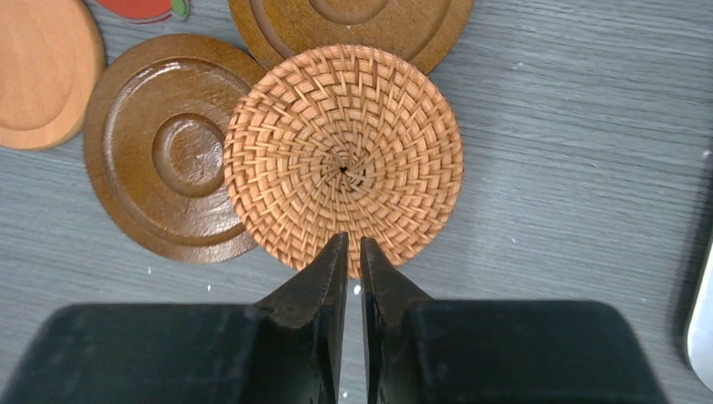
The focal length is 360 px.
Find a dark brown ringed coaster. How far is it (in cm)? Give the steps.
Pixel: (171, 86)
Opposite edges: (166, 256), (178, 34)
Apparent span = sqrt((178 - 166)**2 + (256 - 34)**2) = 222 px
Real span ~ 10.7 cm
Distance = focal length * real span / apparent span = 360 * 10.7 / 222 = 17.4 cm
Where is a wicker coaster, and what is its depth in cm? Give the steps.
Pixel: (342, 157)
Opposite edges: (230, 194), (457, 126)
Apparent span = sqrt((457 - 230)**2 + (194 - 126)**2) = 237 px
Real span ~ 10.5 cm
Distance = focal length * real span / apparent span = 360 * 10.5 / 237 = 15.9 cm
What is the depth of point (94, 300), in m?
0.20
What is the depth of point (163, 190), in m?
0.18
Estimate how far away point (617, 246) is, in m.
0.17
